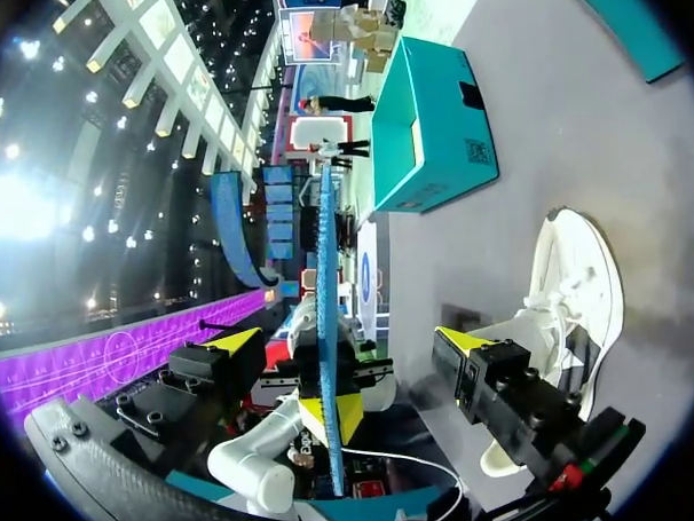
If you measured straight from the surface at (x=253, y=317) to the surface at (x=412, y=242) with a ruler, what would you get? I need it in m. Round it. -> Looks like 7.94 meters.
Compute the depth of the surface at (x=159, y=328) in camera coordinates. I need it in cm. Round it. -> Its depth is about 486 centimeters.
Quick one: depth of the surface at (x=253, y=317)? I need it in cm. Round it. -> Close to 766 centimeters.
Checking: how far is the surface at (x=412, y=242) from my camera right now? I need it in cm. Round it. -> Around 75 centimeters.
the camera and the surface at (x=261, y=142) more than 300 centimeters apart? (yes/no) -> yes
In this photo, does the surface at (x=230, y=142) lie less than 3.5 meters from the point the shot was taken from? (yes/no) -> no
